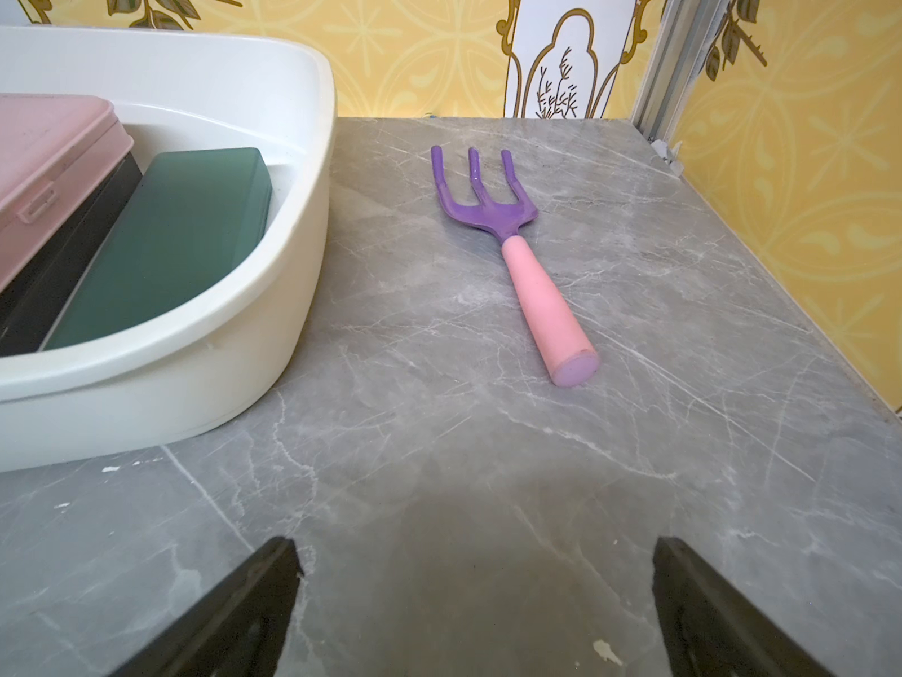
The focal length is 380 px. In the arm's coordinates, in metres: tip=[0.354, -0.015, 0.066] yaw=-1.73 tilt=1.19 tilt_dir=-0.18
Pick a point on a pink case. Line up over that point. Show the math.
Pink case: pixel (15, 156)
Going straight down, the gripper lands at: (455, 607)
Error right in the picture ≈ -0.236 m
Error up in the picture ≈ 0.169 m
Picture right, in the arm's axes = (cos(yaw), sin(yaw)) = (cos(-1.73), sin(-1.73)) = (-0.159, -0.987)
Picture up, in the arm's axes = (-sin(yaw), cos(yaw)) = (0.987, -0.159)
Move = error right * picture right + error up * picture up = -0.236 * (-0.159, -0.987) + 0.169 * (0.987, -0.159) = (0.204, 0.206) m
New position = tip + move = (0.354, -0.015) + (0.204, 0.206) = (0.558, 0.191) m
Length of the move = sqrt(0.204^2 + 0.206^2) = 0.290 m
Lined up to begin with (within 0.02 m)? 0.290 >= 0.02, so no
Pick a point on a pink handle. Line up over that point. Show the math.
Pink handle: pixel (567, 354)
Going straight down, the gripper lands at: (455, 607)
Error right in the picture ≈ 0.053 m
Error up in the picture ≈ 0.098 m
Picture right, in the arm's axes = (cos(yaw), sin(yaw)) = (cos(-1.73), sin(-1.73)) = (-0.159, -0.987)
Picture up, in the arm's axes = (-sin(yaw), cos(yaw)) = (0.987, -0.159)
Move = error right * picture right + error up * picture up = 0.053 * (-0.159, -0.987) + 0.098 * (0.987, -0.159) = (0.088, -0.068) m
New position = tip + move = (0.354, -0.015) + (0.088, -0.068) = (0.442, -0.083) m
Length of the move = sqrt(0.088^2 + (-0.068)^2) = 0.111 m
Lined up to begin with (within 0.02 m)? 0.111 >= 0.02, so no
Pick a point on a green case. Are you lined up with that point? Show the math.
Green case: pixel (188, 229)
Going straight down, the gripper lands at: (455, 607)
Error right in the picture ≈ -0.159 m
Error up in the picture ≈ 0.161 m
Picture right, in the arm's axes = (cos(yaw), sin(yaw)) = (cos(-1.73), sin(-1.73)) = (-0.159, -0.987)
Picture up, in the arm's axes = (-sin(yaw), cos(yaw)) = (0.987, -0.159)
Move = error right * picture right + error up * picture up = -0.159 * (-0.159, -0.987) + 0.161 * (0.987, -0.159) = (0.184, 0.131) m
New position = tip + move = (0.354, -0.015) + (0.184, 0.131) = (0.538, 0.116) m
Length of the move = sqrt(0.184^2 + 0.131^2) = 0.226 m
Lined up (within 0.02 m)? 0.226 >= 0.02, so no
